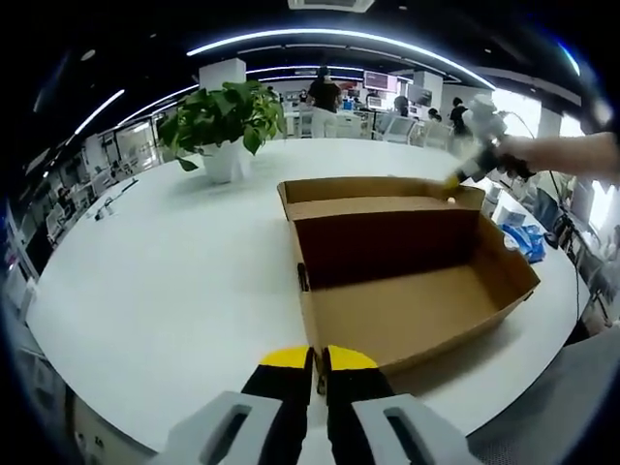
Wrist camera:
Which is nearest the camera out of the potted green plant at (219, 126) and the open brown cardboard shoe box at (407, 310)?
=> the open brown cardboard shoe box
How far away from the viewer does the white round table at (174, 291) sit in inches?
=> Roughly 9.6 inches from the viewpoint.
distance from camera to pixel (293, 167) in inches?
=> 23.4 inches.
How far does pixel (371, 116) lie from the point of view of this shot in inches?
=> About 110.1 inches.
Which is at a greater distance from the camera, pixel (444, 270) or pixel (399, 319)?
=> Probably pixel (444, 270).
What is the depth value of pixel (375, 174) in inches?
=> Roughly 22.0 inches from the viewpoint.
